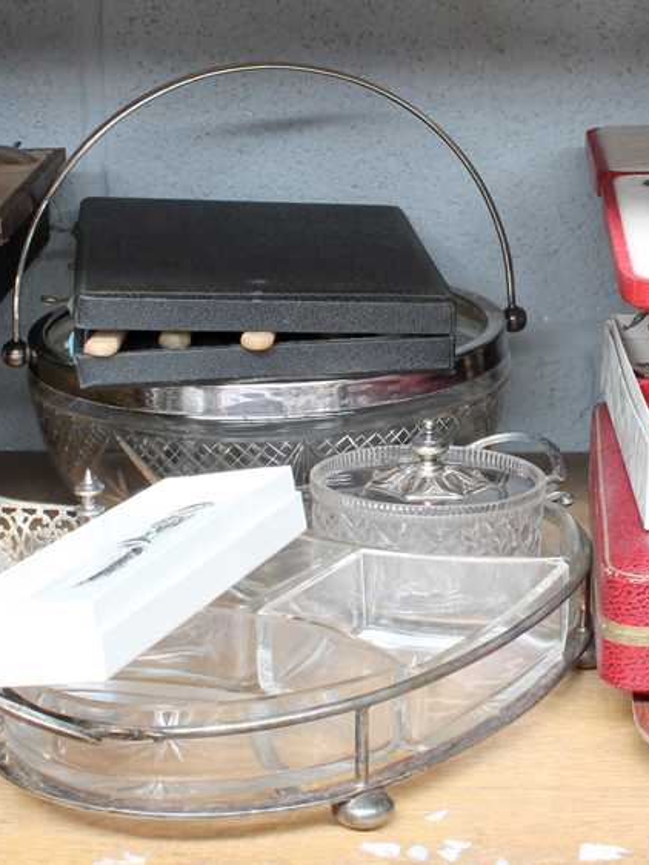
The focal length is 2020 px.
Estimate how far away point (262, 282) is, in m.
1.07
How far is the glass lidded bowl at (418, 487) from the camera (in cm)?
102.8
